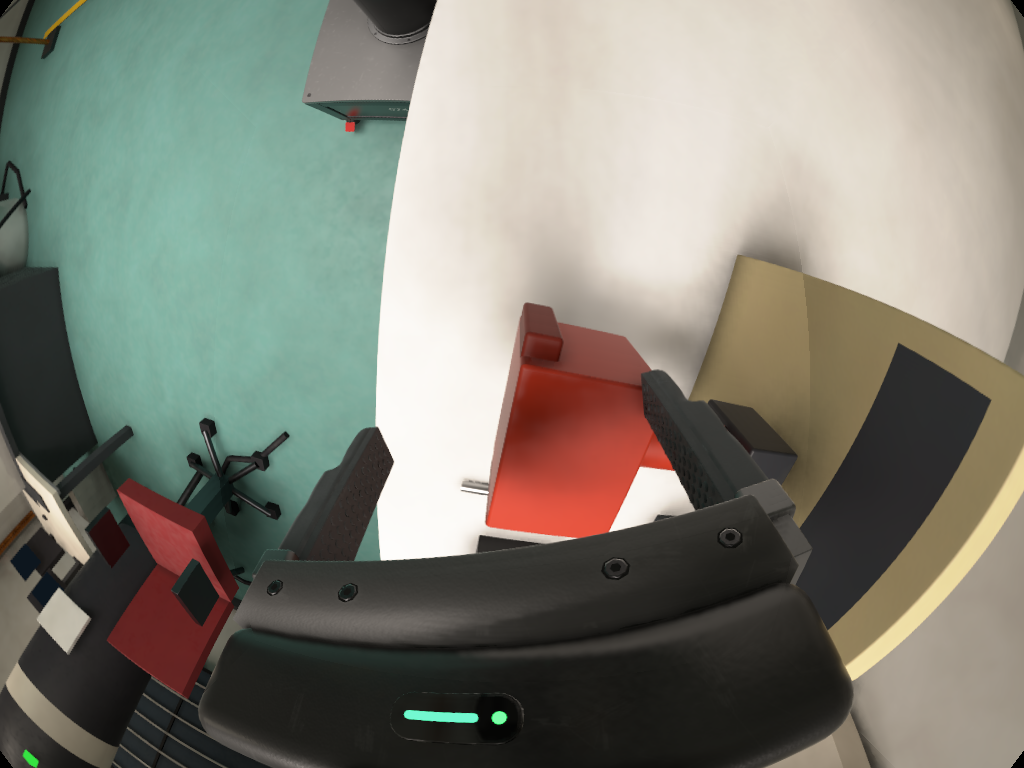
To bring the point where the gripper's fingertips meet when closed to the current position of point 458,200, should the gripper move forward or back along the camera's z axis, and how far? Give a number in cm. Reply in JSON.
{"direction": "forward", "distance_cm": 13.1}

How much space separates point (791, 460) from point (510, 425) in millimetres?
164

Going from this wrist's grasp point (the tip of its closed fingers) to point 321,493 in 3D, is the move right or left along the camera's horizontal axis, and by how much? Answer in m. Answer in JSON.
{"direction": "left", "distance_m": 0.065}

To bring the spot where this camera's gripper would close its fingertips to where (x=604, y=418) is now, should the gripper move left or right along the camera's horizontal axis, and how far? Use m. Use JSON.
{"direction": "right", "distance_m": 0.039}

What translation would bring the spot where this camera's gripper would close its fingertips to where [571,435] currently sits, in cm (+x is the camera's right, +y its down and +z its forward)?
(2.6, 0.6, 0.3)

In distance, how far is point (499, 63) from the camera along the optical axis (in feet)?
0.762

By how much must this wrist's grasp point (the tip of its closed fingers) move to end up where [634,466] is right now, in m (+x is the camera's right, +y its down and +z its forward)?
(0.057, 0.022, 0.010)

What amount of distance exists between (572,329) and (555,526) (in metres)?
0.104

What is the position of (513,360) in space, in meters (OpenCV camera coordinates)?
(0.001, -0.012, 0.197)

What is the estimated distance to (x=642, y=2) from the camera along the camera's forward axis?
0.643 feet

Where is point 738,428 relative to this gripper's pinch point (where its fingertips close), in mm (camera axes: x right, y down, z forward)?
(131, 10, 36)

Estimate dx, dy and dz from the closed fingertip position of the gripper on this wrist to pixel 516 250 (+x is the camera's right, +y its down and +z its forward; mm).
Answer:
(5, -126, 149)

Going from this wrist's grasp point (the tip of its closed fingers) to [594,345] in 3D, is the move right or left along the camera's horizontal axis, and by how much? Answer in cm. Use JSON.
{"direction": "right", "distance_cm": 4.2}

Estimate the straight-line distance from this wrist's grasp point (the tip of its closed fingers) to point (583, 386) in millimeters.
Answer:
33

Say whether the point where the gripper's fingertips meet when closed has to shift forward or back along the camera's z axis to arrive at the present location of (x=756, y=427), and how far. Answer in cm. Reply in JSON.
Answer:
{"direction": "forward", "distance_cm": 4.2}

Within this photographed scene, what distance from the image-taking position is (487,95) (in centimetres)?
24.5

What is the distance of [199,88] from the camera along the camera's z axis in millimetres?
780

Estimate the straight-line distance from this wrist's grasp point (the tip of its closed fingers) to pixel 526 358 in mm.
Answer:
27

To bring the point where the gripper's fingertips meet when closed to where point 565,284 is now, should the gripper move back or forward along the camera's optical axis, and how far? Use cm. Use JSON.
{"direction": "forward", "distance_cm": 16.0}

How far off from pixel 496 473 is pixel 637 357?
3.51 inches
